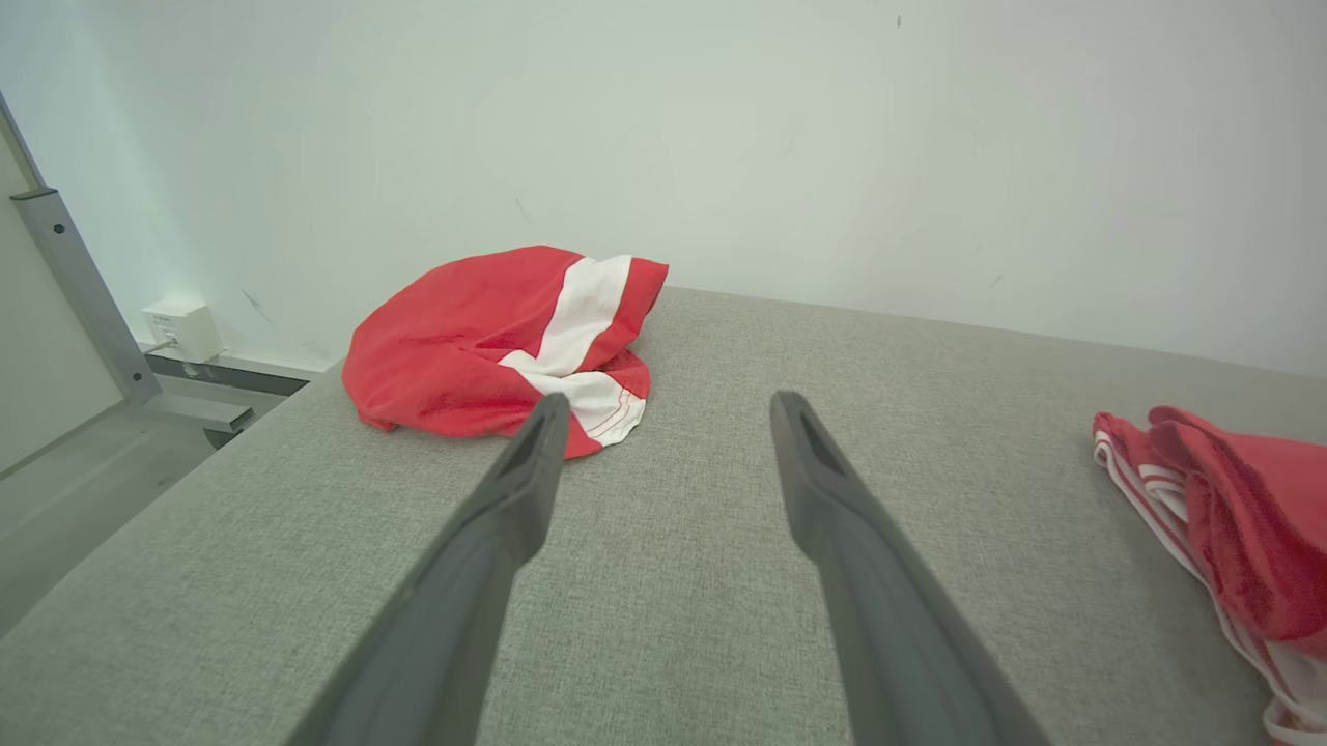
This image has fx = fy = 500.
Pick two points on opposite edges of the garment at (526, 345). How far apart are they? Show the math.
Physical span: about 18.9 cm
Endpoints: (364, 322), (644, 363)
Span in the image = sqrt((644 - 364)^2 + (363 - 322)^2) = 283 px
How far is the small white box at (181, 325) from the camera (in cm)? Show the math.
Physical span: about 10.0 cm
Endpoints: (172, 301), (196, 361)
Span in the image = sqrt((196 - 172)^2 + (361 - 301)^2) = 65 px
Distance from the camera = focal length * physical span / span in the image = 500 * 10.0 / 65 = 76.9 cm
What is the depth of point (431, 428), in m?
0.26
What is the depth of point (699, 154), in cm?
56.4
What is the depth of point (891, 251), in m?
0.58
